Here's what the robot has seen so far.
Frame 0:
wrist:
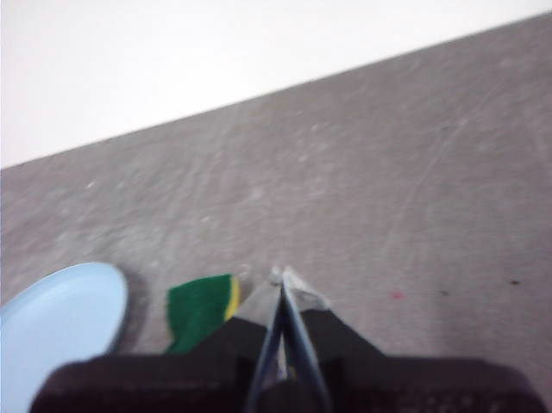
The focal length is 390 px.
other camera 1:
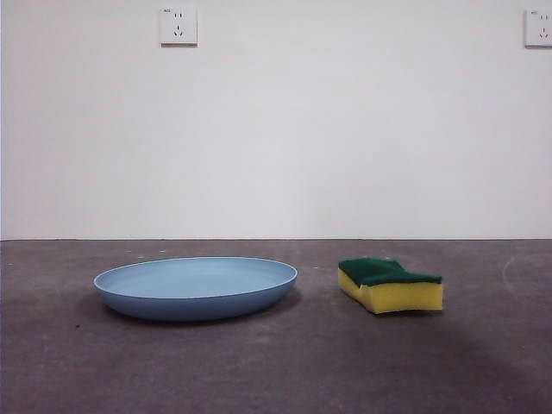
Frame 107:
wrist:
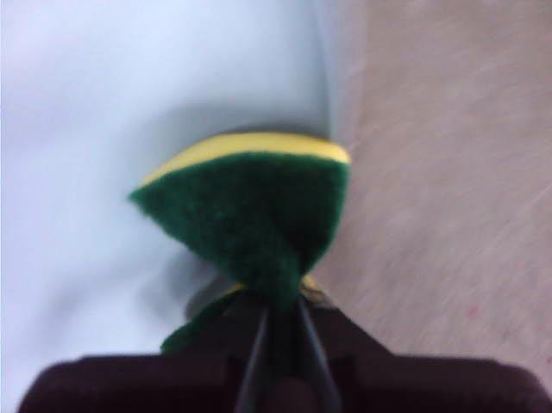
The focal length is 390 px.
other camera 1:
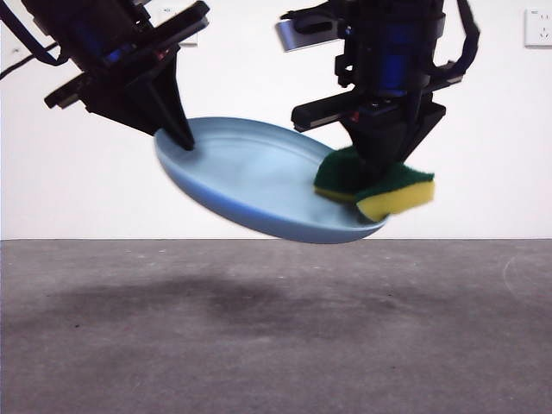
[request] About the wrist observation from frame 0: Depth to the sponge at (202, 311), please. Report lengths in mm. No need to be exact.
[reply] 359mm.
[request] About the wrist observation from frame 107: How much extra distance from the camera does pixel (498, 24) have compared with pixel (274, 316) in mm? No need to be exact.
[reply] Roughly 238mm farther from the camera.
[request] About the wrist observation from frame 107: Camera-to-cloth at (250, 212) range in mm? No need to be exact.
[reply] It's roughly 137mm from the lens.
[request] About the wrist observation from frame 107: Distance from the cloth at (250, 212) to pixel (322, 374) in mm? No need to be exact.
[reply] Estimated: 70mm.
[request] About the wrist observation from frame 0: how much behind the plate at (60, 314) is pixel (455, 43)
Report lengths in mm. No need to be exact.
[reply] Roughly 227mm farther from the camera.
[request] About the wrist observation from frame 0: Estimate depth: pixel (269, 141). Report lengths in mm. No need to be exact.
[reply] The depth is 620mm.
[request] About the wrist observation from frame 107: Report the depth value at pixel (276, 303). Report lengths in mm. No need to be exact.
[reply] About 110mm from the camera.
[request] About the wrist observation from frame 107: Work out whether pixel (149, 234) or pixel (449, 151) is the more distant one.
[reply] That would be pixel (449, 151).
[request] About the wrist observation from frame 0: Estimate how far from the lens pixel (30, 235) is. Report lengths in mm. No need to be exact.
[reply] 636mm, roughly.
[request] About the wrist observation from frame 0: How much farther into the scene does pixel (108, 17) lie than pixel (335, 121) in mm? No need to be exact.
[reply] Pixel (108, 17) is 117mm farther back.
